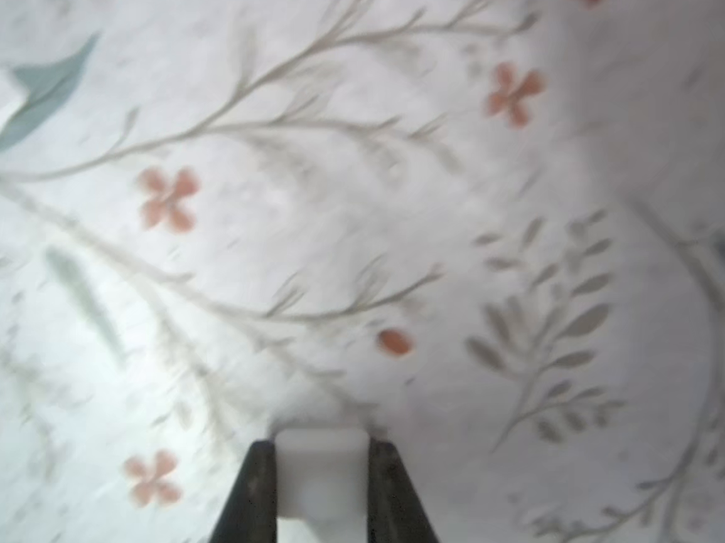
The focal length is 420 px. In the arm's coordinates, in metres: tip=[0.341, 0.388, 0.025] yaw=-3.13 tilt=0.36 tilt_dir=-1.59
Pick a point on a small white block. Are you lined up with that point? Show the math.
Small white block: at (318, 468)
Spot straight below the gripper: (324, 469)
Offset right in the image ≈ -0.001 m
Offset up in the image ≈ 0.001 m
Image right, in the arm's axes = (cos(yaw), sin(yaw)) = (cos(-3.13), sin(-3.13)) = (-1.000, -0.012)
Image up, in the arm's axes = (-sin(yaw), cos(yaw)) = (0.012, -1.000)
Move = offset right · image right + offset up · image up = -0.001 · (-1.000, -0.012) + 0.001 · (0.012, -1.000) = (0.001, -0.001) m
Goal = tip + move = (0.341, 0.388) + (0.001, -0.001) = (0.342, 0.387) m
Length of the move = √(0.001² + (-0.001)²) = 0.001 m
Lined up (within 0.02 m)? 0.001 < 0.02, so yes
